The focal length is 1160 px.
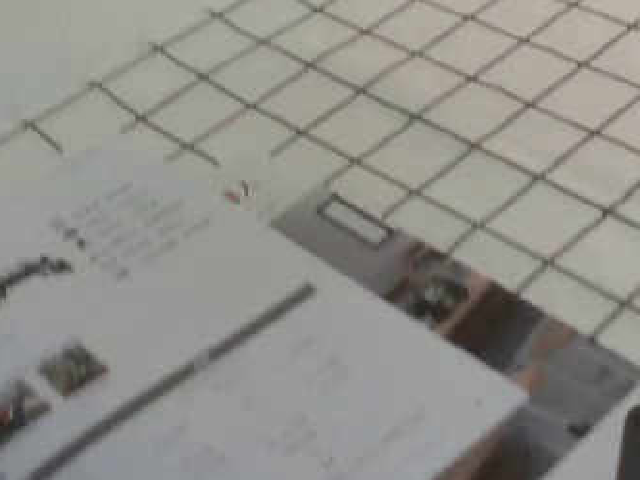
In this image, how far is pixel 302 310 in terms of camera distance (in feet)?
1.75

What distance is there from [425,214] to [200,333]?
13.3 cm

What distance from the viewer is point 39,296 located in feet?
1.79

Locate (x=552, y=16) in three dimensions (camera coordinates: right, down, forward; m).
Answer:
(0.140, -0.135, 0.707)

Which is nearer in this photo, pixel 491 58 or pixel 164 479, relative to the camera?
pixel 164 479

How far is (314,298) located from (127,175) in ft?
0.46

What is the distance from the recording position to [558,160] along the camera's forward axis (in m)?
0.61

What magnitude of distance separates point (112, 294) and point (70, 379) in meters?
0.05

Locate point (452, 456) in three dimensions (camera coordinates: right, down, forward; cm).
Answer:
(5.2, 8.6, 47.0)

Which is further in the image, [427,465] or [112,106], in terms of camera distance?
[112,106]

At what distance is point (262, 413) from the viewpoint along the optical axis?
48.7 cm

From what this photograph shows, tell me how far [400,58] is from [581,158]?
13.1 cm

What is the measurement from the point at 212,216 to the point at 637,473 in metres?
0.48

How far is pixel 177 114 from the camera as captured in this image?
2.153 feet

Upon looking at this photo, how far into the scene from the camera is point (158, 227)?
0.58 meters

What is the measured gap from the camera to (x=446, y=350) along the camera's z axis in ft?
1.68

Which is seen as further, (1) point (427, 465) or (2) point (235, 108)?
(2) point (235, 108)

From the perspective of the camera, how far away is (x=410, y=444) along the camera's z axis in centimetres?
47.4

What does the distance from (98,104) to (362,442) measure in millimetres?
288

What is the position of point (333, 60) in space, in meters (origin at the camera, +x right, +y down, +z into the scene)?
(0.008, -0.107, 0.686)

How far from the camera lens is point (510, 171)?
0.60 metres
